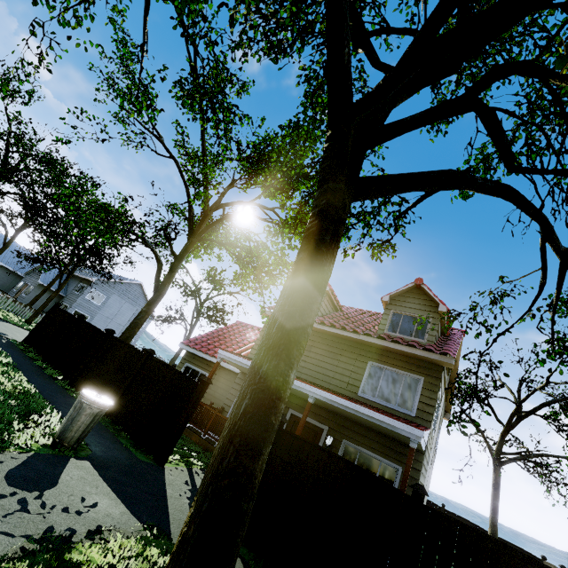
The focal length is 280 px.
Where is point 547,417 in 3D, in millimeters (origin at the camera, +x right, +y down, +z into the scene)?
(15433, 7834, 16656)

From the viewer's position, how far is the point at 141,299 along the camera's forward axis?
4056cm

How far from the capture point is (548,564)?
15.6 meters

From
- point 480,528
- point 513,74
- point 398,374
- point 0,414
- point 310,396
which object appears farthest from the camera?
point 480,528

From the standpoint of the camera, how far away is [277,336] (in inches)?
128

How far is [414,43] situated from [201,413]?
12.2 metres

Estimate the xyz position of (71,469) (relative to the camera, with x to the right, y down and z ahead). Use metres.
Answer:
(-3.60, 3.15, 4.81)

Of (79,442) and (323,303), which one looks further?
(323,303)

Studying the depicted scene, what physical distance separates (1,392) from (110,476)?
10.4 feet

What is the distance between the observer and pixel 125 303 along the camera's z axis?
38.8 metres

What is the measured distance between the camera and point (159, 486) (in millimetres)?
5828

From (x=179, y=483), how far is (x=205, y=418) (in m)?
4.37

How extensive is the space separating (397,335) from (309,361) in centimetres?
379

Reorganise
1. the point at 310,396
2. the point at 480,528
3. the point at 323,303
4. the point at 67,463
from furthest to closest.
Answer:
1. the point at 480,528
2. the point at 323,303
3. the point at 310,396
4. the point at 67,463

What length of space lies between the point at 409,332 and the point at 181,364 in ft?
40.7

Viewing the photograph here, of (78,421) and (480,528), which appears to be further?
(480,528)

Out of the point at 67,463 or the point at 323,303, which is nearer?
the point at 67,463

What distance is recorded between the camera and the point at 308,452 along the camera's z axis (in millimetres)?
5785

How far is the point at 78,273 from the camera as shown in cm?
3681

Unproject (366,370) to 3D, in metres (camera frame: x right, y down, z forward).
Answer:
(3.21, 3.38, 11.09)

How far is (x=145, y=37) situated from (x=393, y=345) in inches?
532

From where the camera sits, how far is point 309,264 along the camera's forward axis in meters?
3.48

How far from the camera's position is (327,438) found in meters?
9.98
